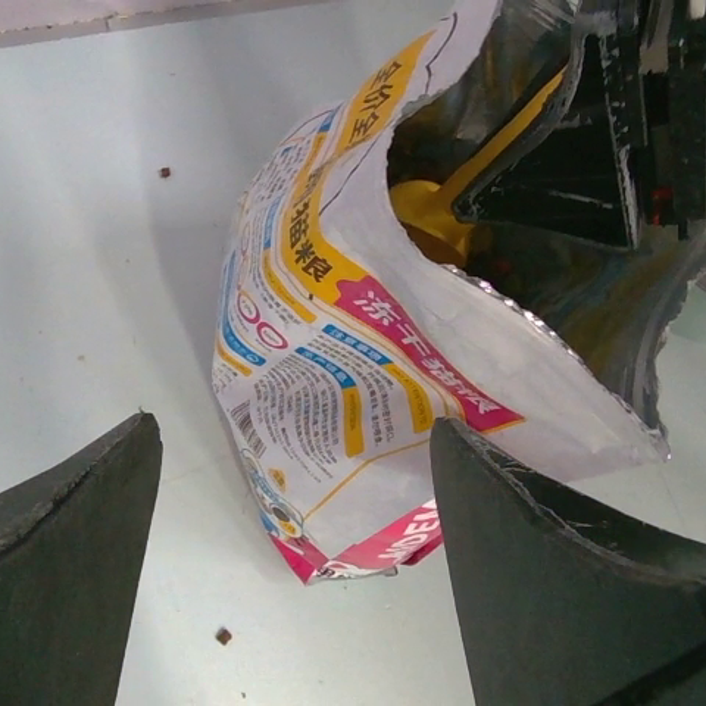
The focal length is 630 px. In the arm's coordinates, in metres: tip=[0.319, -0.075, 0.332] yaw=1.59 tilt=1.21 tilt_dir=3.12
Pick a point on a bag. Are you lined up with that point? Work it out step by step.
Bag: pixel (361, 368)
Where the gripper would land, going straight down: (238, 523)
Offset right in the image ≈ 0.048 m
Offset up in the image ≈ 0.057 m
Image right, in the arm's axes = (cos(yaw), sin(yaw)) = (cos(1.59), sin(1.59)) = (-0.019, 1.000)
Image up, in the arm's axes = (-sin(yaw), cos(yaw)) = (-1.000, -0.019)
Move = offset right × image right + offset up × image up = 0.048 × (-0.019, 1.000) + 0.057 × (-1.000, -0.019) = (-0.058, 0.047) m
New position = tip + move = (0.319, -0.075) + (-0.058, 0.047) = (0.261, -0.028) m
Distance to move = √((-0.058)² + 0.047²) = 0.075 m
Lined up (within 0.02 m)? 0.075 ≥ 0.02, so no
